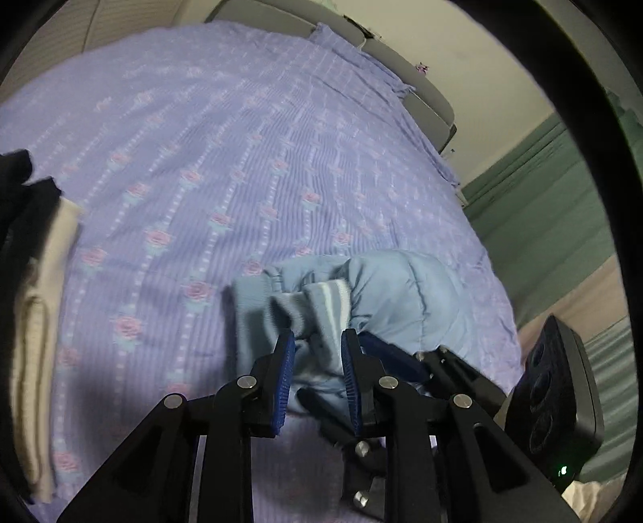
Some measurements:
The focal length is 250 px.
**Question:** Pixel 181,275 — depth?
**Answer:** The distance from the camera to pixel 181,275 is 7.6 in.

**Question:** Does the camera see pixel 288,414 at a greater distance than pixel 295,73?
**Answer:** no

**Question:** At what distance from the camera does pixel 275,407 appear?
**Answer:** Relative to the camera, pixel 275,407 sits at a depth of 2.8 in.

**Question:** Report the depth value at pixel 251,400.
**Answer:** The depth of pixel 251,400 is 2.9 in.

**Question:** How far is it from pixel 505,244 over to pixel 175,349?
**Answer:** A string stretched from pixel 505,244 to pixel 175,349 would measure 75.7 in.

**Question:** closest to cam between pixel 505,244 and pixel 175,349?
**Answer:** Between pixel 505,244 and pixel 175,349, the one closer to the camera is pixel 175,349.

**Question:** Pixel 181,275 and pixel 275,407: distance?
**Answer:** Pixel 275,407 lies at a distance from pixel 181,275 of about 6.5 in.

